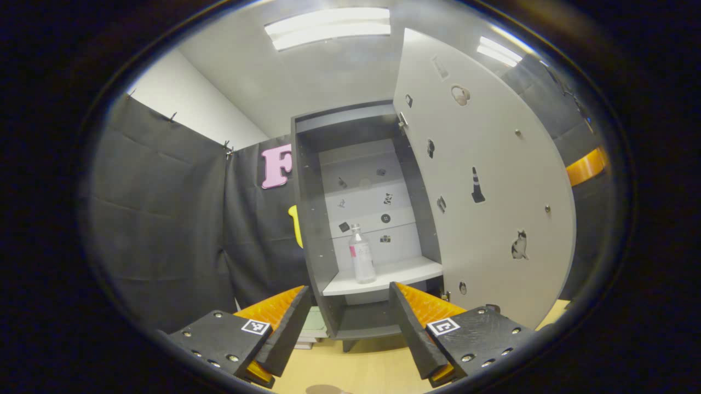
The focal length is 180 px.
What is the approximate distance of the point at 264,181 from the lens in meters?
1.097

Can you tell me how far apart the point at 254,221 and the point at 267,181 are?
31.8 cm

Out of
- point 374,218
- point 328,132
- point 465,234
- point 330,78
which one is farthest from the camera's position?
point 330,78

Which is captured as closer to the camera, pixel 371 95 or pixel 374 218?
pixel 374 218

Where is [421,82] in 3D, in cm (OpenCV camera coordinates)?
(15.8, -28.9, 27.7)

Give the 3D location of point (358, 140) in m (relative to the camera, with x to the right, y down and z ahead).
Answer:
(0.045, -0.312, 0.781)

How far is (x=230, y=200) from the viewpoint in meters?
1.061

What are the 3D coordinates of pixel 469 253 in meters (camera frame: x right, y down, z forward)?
(0.227, 0.117, 0.259)

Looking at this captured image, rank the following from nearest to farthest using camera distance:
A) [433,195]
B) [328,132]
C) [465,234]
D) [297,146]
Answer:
[465,234] < [433,195] < [297,146] < [328,132]

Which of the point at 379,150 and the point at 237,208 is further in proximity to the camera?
the point at 237,208

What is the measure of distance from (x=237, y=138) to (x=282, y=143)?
4.168ft

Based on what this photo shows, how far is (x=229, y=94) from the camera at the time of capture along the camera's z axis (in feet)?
5.062

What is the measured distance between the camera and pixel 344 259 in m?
0.699

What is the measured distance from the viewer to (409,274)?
45.6 cm

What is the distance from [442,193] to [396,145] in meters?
0.469

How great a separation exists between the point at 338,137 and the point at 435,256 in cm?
64.7

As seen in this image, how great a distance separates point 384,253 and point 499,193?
58.5 cm

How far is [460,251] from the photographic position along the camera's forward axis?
291mm

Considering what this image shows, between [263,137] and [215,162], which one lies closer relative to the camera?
[215,162]

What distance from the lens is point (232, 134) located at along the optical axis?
5.775 feet

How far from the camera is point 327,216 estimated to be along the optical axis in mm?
733

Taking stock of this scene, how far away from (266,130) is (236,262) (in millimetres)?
2652

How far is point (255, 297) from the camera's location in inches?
33.66
